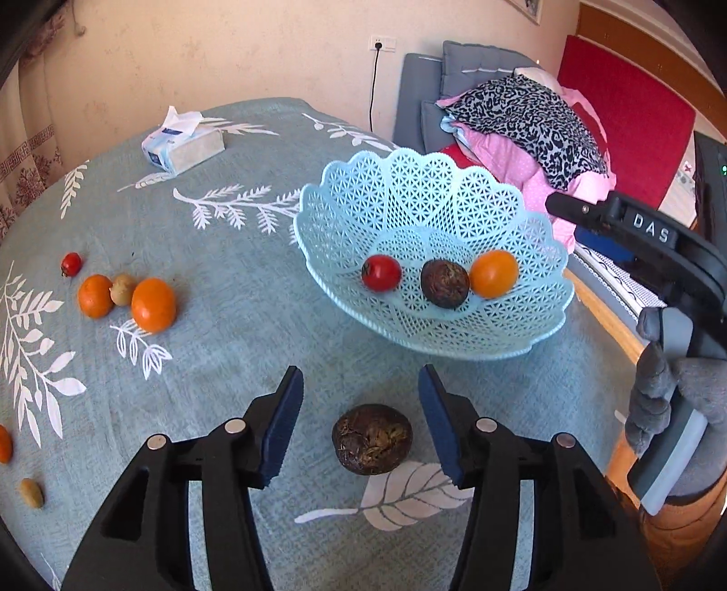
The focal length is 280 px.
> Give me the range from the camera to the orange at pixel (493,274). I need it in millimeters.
193 millimeters
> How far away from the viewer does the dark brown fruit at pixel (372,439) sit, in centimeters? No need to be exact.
12 centimeters
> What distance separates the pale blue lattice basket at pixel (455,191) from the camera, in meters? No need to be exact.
0.26 meters
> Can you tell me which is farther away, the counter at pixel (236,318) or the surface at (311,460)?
the counter at pixel (236,318)
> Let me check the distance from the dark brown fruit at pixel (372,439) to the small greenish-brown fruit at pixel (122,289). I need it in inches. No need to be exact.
8 inches
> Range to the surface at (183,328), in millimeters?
175 millimeters
